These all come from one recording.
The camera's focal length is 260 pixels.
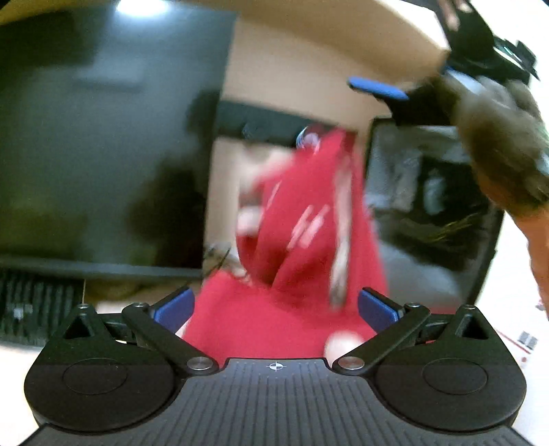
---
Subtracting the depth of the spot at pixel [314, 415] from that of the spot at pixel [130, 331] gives 3.6 cm.
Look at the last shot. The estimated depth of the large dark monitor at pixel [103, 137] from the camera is 24.2 cm.
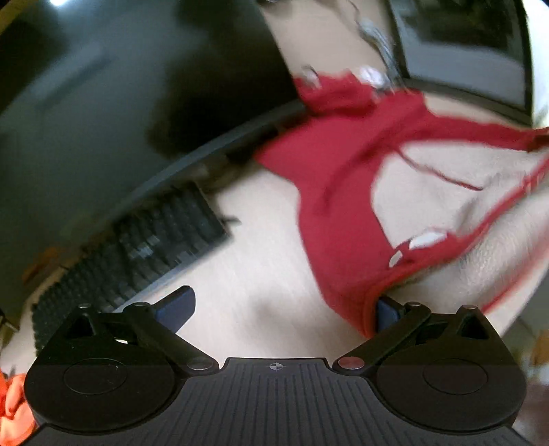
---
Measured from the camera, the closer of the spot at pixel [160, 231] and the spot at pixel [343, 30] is the spot at pixel [160, 231].
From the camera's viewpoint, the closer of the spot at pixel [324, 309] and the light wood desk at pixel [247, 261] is the spot at pixel [324, 309].
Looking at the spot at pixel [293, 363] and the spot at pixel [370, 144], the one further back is the spot at pixel [370, 144].
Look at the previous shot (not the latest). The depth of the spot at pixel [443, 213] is 38.8 cm.
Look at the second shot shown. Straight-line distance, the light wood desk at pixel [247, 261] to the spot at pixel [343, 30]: 56.5 cm.
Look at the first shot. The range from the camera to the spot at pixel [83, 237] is 25.1 cm.
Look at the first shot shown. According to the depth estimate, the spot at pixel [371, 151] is 53.6 cm from the camera.
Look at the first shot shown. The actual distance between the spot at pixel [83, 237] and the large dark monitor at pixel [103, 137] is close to 12.8 cm.
